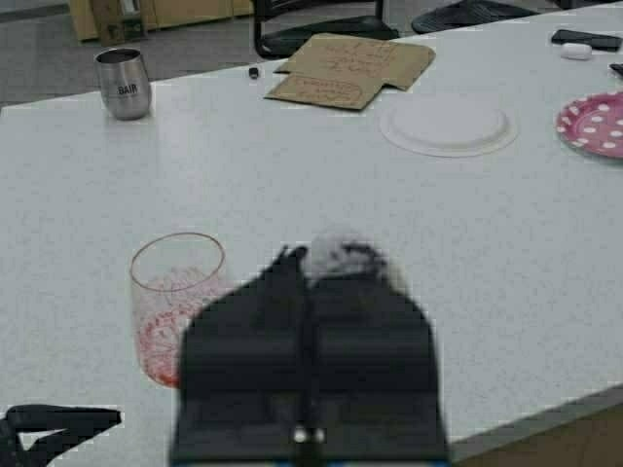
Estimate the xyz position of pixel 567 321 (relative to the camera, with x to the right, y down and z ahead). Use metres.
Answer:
(0.229, 0.102, 0.629)

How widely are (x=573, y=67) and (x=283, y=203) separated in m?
0.658

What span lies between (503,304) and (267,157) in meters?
0.426

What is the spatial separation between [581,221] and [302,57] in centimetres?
65.9

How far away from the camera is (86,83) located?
328.7cm

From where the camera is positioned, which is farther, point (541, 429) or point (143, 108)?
point (143, 108)

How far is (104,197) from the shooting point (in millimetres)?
852

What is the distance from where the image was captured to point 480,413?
54.4 centimetres

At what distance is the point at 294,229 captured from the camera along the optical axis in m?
0.774

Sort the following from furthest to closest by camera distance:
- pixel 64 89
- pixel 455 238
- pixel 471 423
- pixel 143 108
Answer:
pixel 64 89 > pixel 143 108 > pixel 455 238 > pixel 471 423

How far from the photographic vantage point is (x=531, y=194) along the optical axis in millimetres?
817

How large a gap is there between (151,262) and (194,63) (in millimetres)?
3256

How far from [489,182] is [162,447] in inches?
20.90

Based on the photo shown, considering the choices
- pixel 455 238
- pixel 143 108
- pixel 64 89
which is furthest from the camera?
pixel 64 89

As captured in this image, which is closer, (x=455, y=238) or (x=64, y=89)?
(x=455, y=238)

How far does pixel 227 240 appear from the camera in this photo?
0.761 metres

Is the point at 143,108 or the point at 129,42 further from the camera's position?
the point at 129,42

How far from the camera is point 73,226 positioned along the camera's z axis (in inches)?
31.52

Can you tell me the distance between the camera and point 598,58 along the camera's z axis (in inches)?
46.51

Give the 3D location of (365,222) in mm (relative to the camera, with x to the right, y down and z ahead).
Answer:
(33, 3, 780)

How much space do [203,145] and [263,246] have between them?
28.4cm

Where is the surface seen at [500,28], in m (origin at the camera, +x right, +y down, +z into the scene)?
(0.346, -0.411, 1.340)

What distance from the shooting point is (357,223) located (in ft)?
2.560
